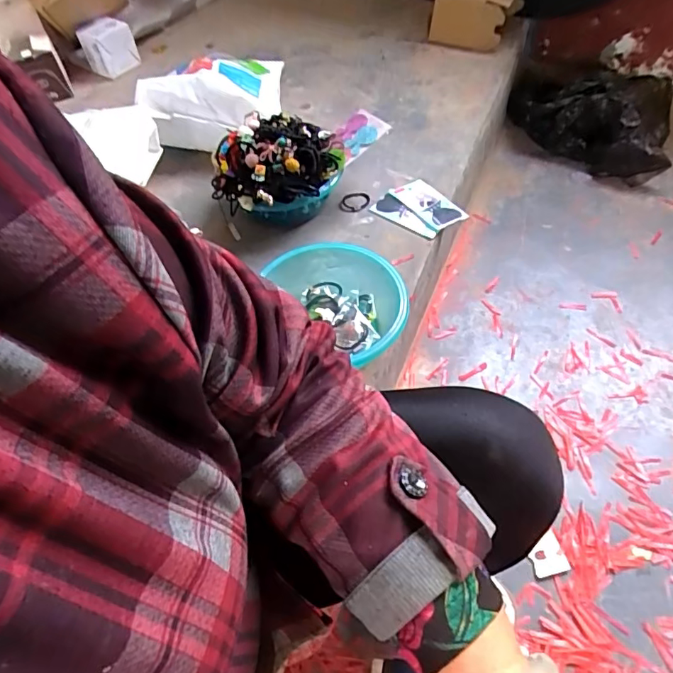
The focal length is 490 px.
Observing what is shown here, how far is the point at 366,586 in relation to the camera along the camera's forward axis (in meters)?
0.264

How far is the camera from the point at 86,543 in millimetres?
185

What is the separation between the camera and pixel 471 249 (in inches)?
43.53

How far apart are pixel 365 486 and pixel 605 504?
652 millimetres

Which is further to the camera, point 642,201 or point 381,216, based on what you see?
point 642,201

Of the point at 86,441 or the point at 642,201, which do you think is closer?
the point at 86,441

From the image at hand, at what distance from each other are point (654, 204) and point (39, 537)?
133.7 centimetres

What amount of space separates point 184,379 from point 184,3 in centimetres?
191.1

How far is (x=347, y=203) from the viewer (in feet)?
3.055

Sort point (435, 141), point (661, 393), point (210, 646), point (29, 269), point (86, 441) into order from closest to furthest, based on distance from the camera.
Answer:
point (29, 269), point (86, 441), point (210, 646), point (661, 393), point (435, 141)

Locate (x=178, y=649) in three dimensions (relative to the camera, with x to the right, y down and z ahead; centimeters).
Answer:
(-6.6, 13.1, 20.6)

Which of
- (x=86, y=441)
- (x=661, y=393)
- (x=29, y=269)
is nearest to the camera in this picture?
(x=29, y=269)

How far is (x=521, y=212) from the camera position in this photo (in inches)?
45.26

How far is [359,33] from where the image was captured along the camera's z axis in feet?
4.787

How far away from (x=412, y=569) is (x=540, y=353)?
755 millimetres

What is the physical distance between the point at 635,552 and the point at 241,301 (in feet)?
2.435

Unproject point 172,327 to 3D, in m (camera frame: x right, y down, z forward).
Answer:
(-0.066, -0.003, 0.199)

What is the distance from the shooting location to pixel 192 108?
0.988 meters

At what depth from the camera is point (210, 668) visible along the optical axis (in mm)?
221

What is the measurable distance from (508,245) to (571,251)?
0.135 meters

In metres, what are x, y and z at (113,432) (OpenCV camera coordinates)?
(-0.089, 0.038, 0.197)

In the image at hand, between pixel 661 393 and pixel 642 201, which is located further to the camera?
pixel 642 201

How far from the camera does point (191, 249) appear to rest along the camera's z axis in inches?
9.71
